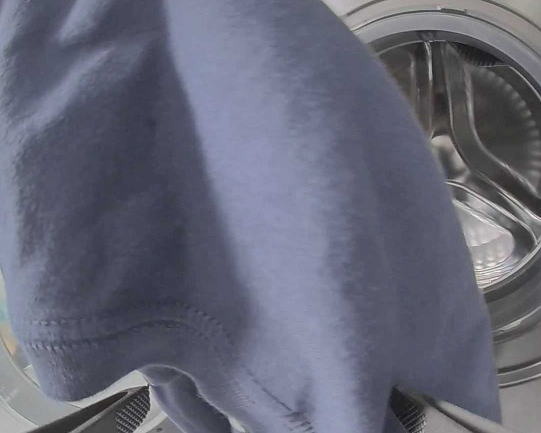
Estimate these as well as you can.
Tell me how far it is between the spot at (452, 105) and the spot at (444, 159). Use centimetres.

9.9 cm

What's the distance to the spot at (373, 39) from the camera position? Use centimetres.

20.3 cm

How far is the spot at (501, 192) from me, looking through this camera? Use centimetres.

37.4 cm

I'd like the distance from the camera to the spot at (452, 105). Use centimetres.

38.7 cm

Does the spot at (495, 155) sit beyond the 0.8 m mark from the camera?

nope

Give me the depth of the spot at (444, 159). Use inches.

16.9 in

